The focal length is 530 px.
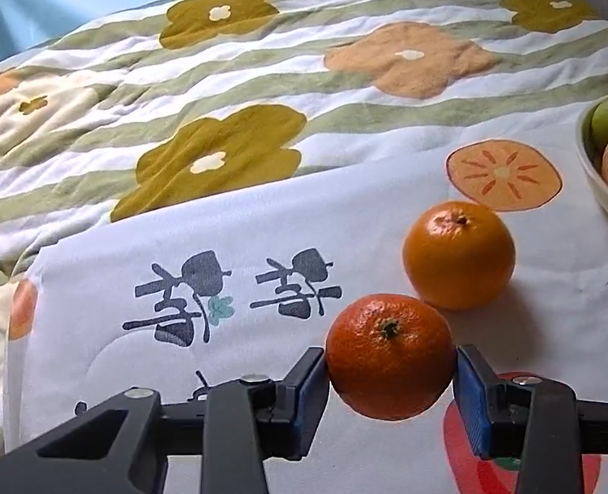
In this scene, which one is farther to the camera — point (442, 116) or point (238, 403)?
point (442, 116)

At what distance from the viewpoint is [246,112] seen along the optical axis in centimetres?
78.4

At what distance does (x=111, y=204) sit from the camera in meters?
0.698

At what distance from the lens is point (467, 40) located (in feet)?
2.966

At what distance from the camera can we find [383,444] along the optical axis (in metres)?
0.236

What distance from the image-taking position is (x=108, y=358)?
0.946 feet

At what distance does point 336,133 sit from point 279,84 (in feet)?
0.591

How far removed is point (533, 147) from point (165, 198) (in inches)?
18.38

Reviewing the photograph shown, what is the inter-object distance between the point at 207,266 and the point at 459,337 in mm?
159

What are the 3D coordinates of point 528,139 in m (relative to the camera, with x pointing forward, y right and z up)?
(0.385, 0.175, 0.086)

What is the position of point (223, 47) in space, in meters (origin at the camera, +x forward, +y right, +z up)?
(0.976, -0.167, 0.384)

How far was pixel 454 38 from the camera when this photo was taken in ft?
2.991

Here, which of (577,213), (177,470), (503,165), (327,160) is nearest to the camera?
(177,470)

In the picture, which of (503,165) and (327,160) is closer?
(503,165)

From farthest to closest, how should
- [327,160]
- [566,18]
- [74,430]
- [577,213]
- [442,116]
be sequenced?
[566,18] > [442,116] > [327,160] > [577,213] > [74,430]

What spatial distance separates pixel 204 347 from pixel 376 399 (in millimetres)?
170

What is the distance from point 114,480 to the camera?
7.0 centimetres

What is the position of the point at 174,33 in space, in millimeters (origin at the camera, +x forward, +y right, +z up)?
(1064, -295, 457)

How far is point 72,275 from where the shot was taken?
1.111 feet

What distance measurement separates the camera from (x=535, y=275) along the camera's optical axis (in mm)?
292

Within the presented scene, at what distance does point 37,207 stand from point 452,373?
0.734 meters

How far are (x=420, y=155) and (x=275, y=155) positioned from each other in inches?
13.28

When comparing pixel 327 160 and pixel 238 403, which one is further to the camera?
pixel 327 160
